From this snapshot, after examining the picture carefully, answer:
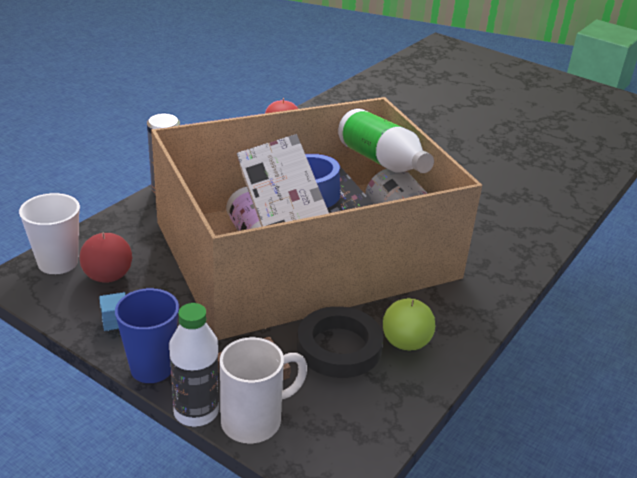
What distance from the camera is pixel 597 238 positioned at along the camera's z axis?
258.8 centimetres

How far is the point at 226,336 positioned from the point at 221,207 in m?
0.309

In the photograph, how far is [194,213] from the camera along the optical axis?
1043 millimetres

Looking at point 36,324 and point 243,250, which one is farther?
point 36,324

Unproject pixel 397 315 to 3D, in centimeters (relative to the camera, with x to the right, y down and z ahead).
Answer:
(10.5, 10.2, 105.1)

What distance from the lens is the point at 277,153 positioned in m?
1.129

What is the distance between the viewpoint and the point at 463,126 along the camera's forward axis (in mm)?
1648

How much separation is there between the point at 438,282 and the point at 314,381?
0.284 metres

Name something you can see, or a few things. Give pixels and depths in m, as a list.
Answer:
- bottle (383, 142): 1.184 m
- mug (254, 399): 0.896 m
- cup (52, 237): 1.126 m
- box (281, 182): 1.109 m

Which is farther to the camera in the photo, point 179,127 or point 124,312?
point 179,127

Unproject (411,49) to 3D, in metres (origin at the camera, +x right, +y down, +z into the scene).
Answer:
(0.234, -0.478, 1.980)

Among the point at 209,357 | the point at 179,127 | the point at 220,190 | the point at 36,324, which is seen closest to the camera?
the point at 209,357

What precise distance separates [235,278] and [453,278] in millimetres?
365

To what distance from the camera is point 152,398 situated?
38.89 inches

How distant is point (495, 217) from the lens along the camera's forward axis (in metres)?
1.369

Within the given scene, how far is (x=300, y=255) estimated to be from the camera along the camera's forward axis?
41.52 inches

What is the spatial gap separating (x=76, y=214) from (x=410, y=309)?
0.491m

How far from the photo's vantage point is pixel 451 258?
1185 millimetres
